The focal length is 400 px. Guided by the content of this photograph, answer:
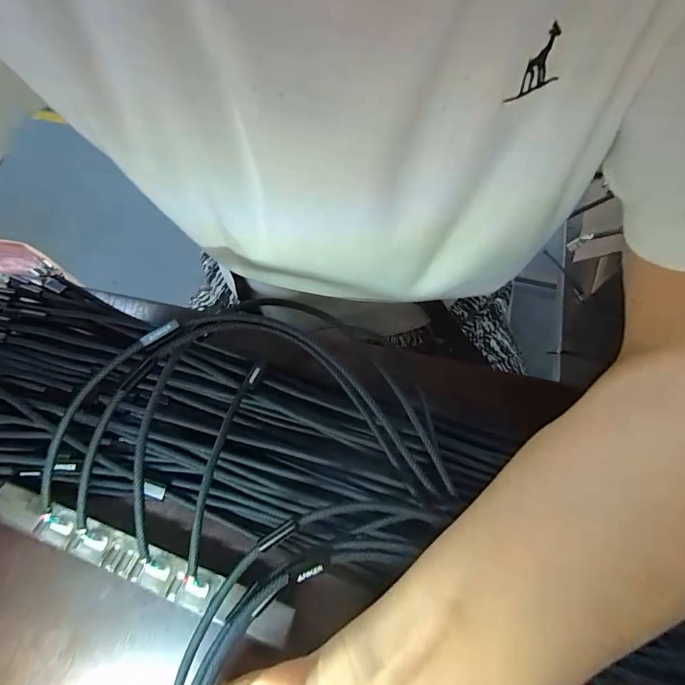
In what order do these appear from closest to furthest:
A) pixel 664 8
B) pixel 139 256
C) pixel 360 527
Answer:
pixel 664 8 → pixel 360 527 → pixel 139 256

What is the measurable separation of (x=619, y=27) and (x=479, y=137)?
0.053 metres

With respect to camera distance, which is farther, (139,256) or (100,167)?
(139,256)

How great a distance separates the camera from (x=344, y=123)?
0.525ft

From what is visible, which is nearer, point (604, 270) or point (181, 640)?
point (181, 640)

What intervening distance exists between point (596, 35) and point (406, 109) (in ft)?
0.229

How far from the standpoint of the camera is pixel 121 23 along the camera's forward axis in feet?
0.482

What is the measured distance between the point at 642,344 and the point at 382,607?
16.1 cm

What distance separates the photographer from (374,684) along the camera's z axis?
140mm

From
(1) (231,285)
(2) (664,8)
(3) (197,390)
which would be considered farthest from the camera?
(1) (231,285)

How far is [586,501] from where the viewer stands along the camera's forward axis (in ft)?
0.494

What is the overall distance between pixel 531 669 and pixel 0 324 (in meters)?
0.336

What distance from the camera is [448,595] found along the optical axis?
0.505 feet

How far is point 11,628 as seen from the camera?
0.665ft

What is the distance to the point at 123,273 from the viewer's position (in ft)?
1.985

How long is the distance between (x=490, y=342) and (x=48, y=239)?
0.575m

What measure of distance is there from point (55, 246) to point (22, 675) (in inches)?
18.81

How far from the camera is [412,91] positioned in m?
0.152

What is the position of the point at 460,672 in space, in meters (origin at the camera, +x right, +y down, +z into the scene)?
(0.039, 0.109, 0.138)

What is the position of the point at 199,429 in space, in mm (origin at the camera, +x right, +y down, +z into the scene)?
(-85, 50, 230)

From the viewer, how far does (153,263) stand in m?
0.645

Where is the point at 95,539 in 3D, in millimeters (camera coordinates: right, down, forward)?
(-129, 102, 202)

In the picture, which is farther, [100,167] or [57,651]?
[100,167]
